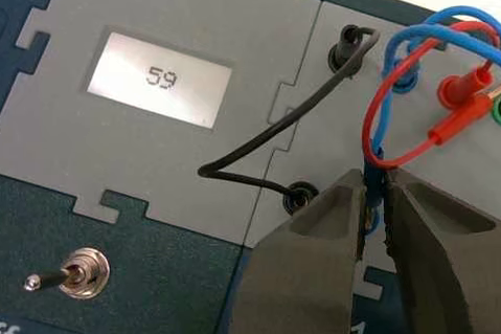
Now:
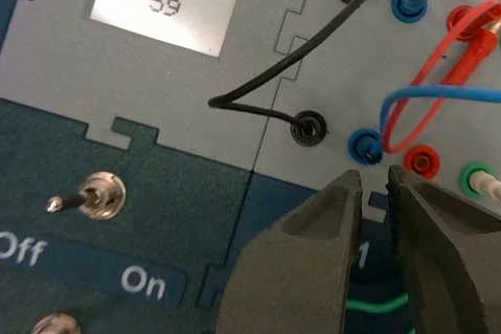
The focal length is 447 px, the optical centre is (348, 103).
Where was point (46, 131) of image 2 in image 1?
[33, 205]
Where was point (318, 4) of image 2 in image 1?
[311, 76]
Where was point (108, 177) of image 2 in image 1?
[92, 253]
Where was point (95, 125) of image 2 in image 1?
[84, 198]
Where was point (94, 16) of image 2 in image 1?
[92, 89]
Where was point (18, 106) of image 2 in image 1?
[6, 179]
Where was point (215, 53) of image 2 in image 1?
[209, 125]
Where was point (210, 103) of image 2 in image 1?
[200, 172]
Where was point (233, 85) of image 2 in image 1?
[223, 153]
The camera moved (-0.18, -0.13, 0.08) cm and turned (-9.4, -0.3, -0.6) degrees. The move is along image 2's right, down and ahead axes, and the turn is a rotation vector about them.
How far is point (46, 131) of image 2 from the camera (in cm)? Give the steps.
In image 1: (33, 205)
Lens distortion: too large to triangulate
Estimated depth ≈ 16.2 cm
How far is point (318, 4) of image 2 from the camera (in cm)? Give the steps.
In image 1: (311, 76)
Lens distortion: small
Corrected for the turn = (311, 76) rotated by (9.4, 0.3, 0.6) degrees = (313, 1)
Shift in x = 313 − 318 = -5 px, too small to triangulate
Estimated depth ≈ 17.2 cm
